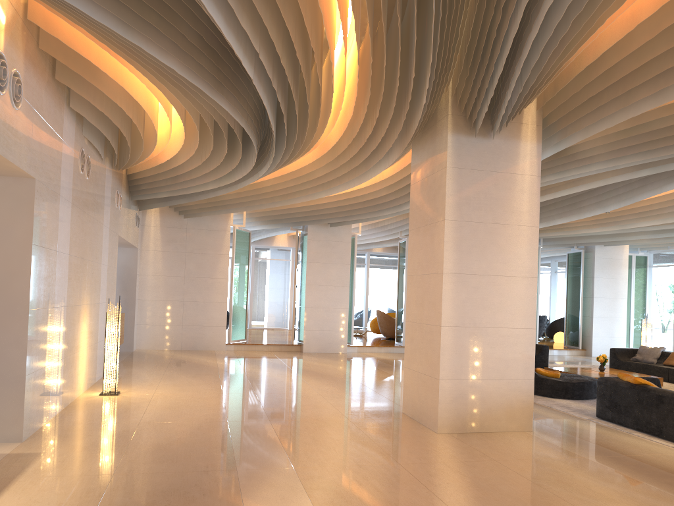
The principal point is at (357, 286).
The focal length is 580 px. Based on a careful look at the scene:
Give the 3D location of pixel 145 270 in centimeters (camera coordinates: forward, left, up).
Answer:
(1533, 555, 43)

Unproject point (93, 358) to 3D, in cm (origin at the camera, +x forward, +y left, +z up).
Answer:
(933, 421, -114)

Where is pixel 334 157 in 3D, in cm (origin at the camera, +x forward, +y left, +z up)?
(961, 37, 213)

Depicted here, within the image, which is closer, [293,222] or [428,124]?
[428,124]

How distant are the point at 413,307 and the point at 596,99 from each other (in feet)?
10.7

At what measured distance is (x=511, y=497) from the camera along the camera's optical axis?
464 centimetres

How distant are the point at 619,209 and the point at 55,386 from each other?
12230 millimetres

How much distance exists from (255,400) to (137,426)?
6.99 ft

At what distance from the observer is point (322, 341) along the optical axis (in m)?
16.2

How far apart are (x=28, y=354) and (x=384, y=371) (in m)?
7.79

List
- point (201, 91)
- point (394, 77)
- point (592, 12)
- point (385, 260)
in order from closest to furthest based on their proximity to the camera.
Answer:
point (592, 12), point (201, 91), point (394, 77), point (385, 260)

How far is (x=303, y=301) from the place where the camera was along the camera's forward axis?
53.9 feet

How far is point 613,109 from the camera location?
612cm

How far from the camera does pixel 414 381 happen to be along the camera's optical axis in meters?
7.59

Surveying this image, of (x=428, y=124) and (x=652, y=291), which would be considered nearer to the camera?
(x=428, y=124)

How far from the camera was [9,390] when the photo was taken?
5707 mm

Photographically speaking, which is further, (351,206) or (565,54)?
(351,206)

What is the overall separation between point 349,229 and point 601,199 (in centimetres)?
705

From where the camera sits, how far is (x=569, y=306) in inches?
763

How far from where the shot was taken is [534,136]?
7175 mm

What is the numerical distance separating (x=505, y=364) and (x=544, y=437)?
0.94 m

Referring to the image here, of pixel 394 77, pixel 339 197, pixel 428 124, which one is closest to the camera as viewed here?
pixel 394 77

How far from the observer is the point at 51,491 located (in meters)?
4.38
